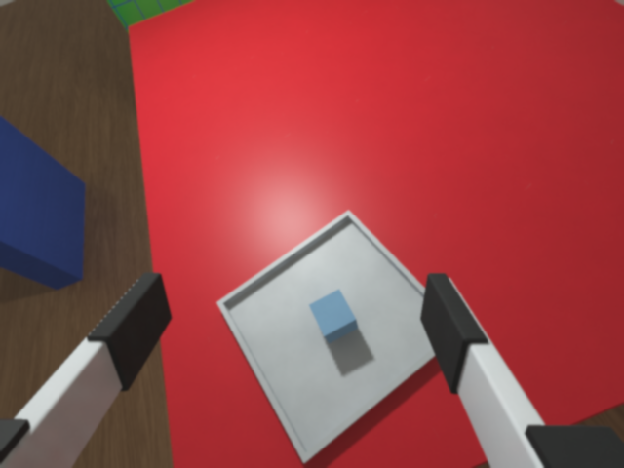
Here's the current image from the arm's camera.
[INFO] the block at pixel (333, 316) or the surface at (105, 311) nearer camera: the block at pixel (333, 316)
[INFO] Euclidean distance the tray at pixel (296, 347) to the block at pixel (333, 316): 7.6 centimetres
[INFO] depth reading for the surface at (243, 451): 39.1 centimetres
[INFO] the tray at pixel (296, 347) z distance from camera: 43.5 centimetres
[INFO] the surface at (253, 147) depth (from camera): 63.8 centimetres
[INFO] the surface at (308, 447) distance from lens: 37.8 centimetres
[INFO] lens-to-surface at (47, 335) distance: 137.0 centimetres
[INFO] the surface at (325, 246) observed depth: 50.1 centimetres
